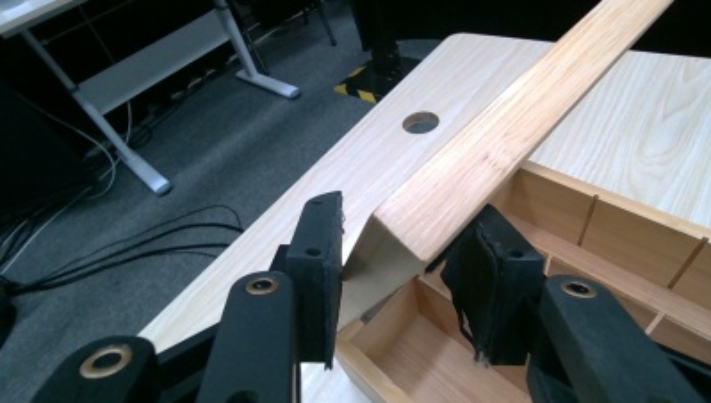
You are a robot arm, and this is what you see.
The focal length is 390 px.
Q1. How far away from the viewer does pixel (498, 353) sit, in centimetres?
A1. 8.0 centimetres

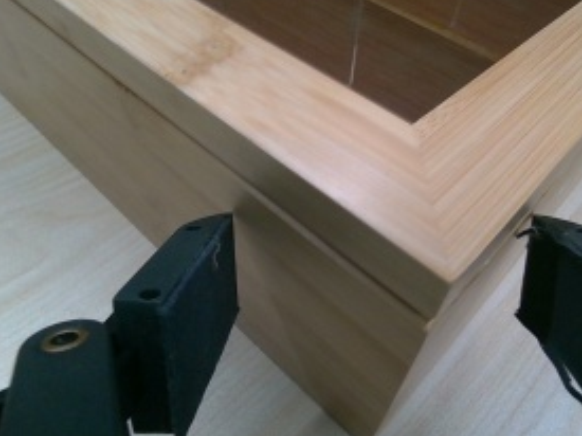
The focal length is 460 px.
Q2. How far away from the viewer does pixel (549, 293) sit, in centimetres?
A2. 8.1 centimetres

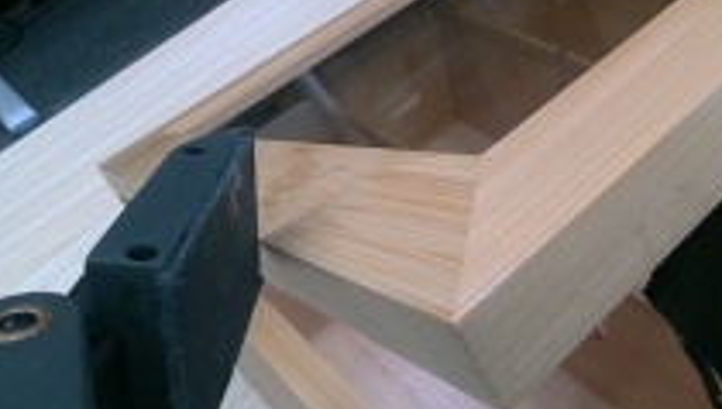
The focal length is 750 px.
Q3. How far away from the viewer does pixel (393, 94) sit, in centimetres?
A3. 33.0 centimetres

